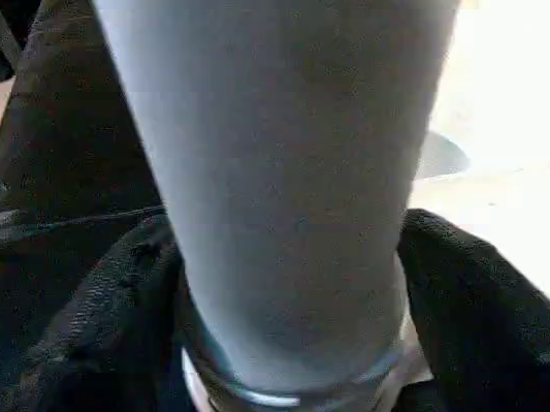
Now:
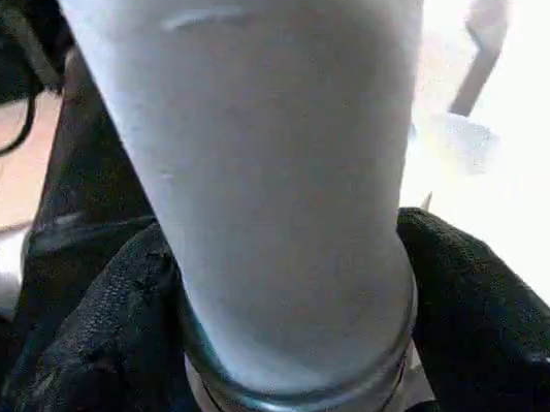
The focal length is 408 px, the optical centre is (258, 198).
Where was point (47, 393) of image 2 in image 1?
on the gripper
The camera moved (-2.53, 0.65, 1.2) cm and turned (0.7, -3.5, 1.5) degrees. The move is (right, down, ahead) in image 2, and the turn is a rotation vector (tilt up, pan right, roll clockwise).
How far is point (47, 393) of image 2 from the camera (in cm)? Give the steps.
Match in image 1: it moves with the camera, so can't triangulate
Depth: about 5.9 cm
